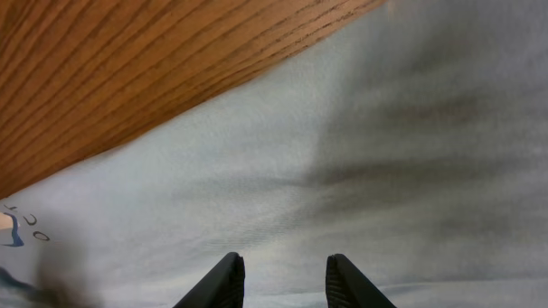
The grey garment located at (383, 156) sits 8.3 cm from the gripper's fingertips.
